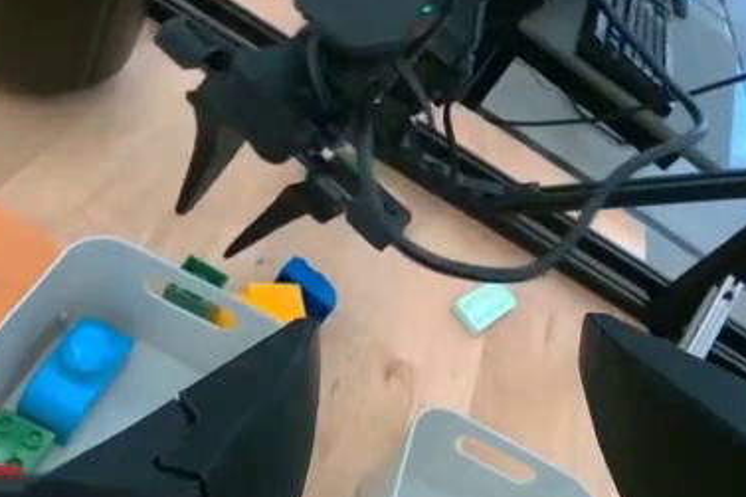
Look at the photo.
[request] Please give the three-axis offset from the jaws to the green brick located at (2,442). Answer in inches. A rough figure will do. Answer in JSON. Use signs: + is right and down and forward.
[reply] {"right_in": -8, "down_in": 6, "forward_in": 6}
